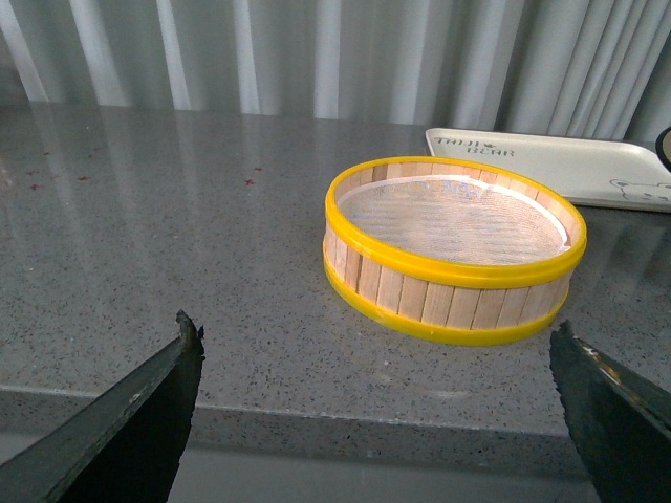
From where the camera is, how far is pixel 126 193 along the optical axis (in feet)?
1.633

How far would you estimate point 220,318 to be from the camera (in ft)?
1.051

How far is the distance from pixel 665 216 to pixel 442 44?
45.1 centimetres

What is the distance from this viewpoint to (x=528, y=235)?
393 mm

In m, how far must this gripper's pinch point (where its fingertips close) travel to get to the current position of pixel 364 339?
0.210

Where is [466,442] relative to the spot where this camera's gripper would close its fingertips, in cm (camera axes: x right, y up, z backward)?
(7.1, -9.1, -15.2)

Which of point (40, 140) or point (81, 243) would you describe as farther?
point (40, 140)

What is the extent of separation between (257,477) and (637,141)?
35.58 inches

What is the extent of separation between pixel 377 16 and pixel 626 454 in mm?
807

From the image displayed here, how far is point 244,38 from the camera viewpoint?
738mm

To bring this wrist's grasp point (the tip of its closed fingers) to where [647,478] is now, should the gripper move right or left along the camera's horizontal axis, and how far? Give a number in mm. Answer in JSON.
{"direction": "right", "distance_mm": 46}

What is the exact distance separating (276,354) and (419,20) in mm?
659

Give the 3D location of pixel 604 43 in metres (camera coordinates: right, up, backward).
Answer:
(0.455, 0.362, -0.698)

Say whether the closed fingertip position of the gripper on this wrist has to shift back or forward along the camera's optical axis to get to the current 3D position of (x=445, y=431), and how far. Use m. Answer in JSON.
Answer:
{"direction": "forward", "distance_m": 0.149}

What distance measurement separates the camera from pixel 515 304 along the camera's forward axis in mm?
291

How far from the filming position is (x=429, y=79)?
0.763 meters

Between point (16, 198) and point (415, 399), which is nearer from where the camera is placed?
point (415, 399)

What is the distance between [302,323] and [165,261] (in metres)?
0.152

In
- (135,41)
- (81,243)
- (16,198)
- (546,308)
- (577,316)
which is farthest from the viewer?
(135,41)

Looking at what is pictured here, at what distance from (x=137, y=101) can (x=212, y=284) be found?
0.667m

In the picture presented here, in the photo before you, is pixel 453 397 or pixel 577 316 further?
pixel 577 316

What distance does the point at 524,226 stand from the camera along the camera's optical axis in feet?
1.322

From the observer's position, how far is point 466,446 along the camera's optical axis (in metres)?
0.255

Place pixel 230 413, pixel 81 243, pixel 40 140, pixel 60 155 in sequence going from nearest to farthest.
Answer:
pixel 230 413 → pixel 81 243 → pixel 60 155 → pixel 40 140

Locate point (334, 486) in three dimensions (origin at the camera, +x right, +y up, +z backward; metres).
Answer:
(0.000, -0.153, -0.278)

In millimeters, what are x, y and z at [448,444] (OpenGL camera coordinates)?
(70, -115, -255)

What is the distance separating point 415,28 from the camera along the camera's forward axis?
720mm
